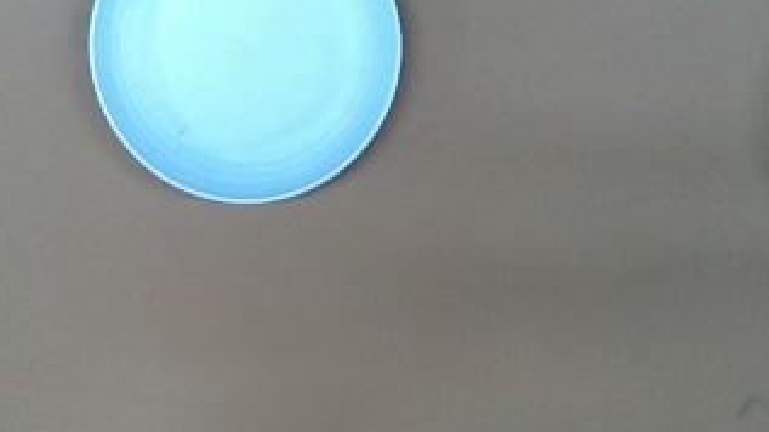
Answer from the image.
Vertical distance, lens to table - 0.623 m
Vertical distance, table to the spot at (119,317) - 0.000 m
